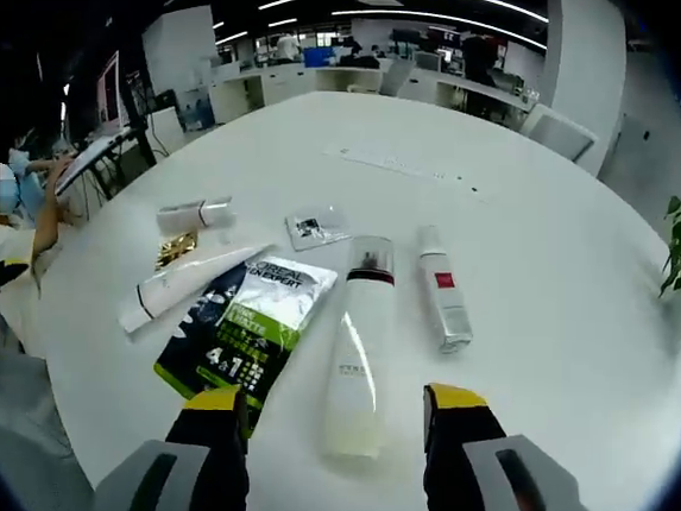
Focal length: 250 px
> In pixel coordinates where y counts downward from the top row, which of the white Revitalift bottle located at column 354, row 418 or the white tube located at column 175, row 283 has the smaller y value? Format: JSON
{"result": "the white tube"}
> If fog creeps into the image from the bottom edge, which of the white tube or the white Revitalift bottle located at column 354, row 418 is swallowed first? Format: JSON
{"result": "the white Revitalift bottle"}
> Reading the photo right to left like a line of Arabic text, do you come to the white tube before or after the photo's centre? Format: JSON
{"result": "after"}
> On which side should I place a label so it sits over the white tube, right or left? Format: JSON
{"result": "left"}
> Suppose both were swapped for identical balls at the same spots. Which ball would appear tinier, the white tube or the white Revitalift bottle located at column 354, row 418? Format: JSON
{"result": "the white tube"}
> If a depth image from this camera shows near things brighter, would the white Revitalift bottle located at column 354, row 418 appear darker than the white tube? Format: JSON
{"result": "no"}
